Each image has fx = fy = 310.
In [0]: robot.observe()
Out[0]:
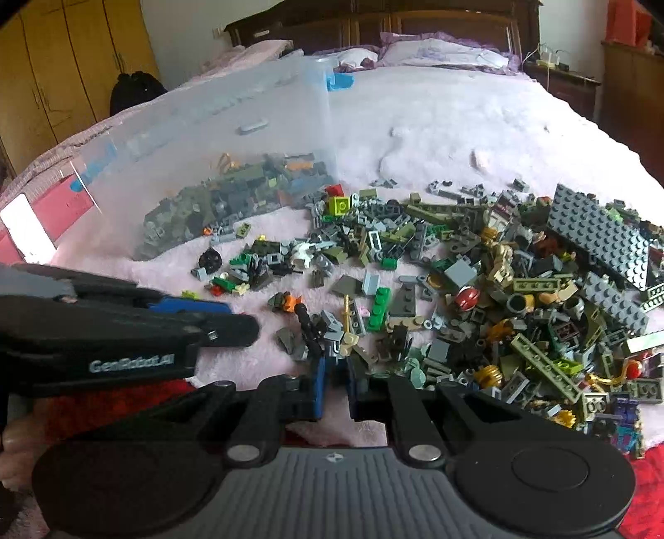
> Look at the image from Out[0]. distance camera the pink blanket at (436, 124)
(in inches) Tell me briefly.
17.7 inches or so.
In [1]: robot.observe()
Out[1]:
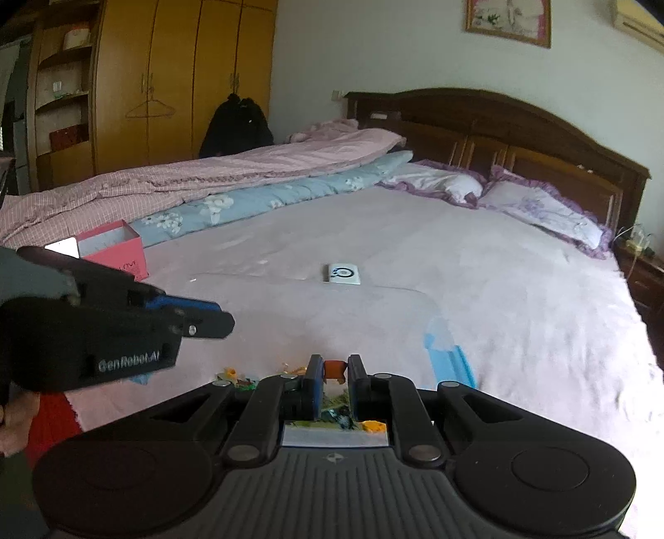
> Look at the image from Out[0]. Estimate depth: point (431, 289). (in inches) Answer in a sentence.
I'd estimate 7.7 inches.
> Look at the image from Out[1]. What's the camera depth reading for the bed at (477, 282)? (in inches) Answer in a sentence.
The camera is 26.9 inches from the bed at (477, 282).
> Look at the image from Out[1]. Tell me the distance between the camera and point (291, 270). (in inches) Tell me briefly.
Roughly 26.2 inches from the viewpoint.
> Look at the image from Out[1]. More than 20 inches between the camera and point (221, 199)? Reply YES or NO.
YES
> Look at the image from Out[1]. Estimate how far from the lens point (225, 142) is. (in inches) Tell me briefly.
About 85.7 inches.
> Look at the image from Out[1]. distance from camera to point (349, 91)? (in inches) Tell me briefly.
About 78.8 inches from the camera.
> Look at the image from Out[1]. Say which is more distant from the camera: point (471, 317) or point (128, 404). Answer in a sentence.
It's point (471, 317).
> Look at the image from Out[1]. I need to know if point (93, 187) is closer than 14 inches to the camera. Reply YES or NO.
NO
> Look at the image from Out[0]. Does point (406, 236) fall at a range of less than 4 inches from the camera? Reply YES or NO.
NO
